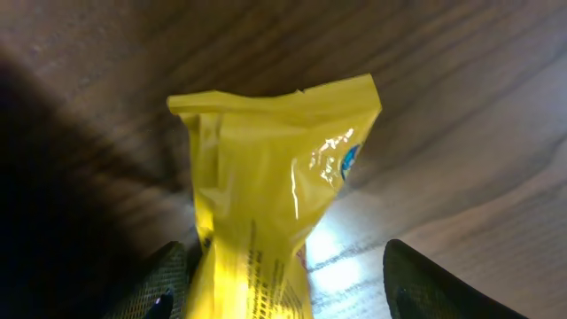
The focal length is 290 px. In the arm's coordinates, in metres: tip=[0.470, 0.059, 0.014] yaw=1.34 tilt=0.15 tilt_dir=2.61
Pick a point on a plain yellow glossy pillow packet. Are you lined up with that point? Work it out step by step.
Plain yellow glossy pillow packet: pixel (267, 204)
Spot straight below the gripper: (280, 263)
Offset right in the image ~ -0.005 m
Offset up in the image ~ 0.024 m
Image right, in the arm's axes = (cos(yaw), sin(yaw)) = (cos(1.34), sin(1.34)) = (0.229, 0.973)
Image up, in the arm's axes = (-sin(yaw), cos(yaw)) = (-0.973, 0.229)
Move = offset right * image right + offset up * image up = -0.005 * (0.229, 0.973) + 0.024 * (-0.973, 0.229) = (-0.024, 0.001) m
Goal = tip + move = (0.470, 0.059) + (-0.024, 0.001) = (0.446, 0.060) m
Length of the move = sqrt((-0.024)**2 + 0.001**2) = 0.024 m
Lined up (within 0.02 m)? 0.024 >= 0.02, so no
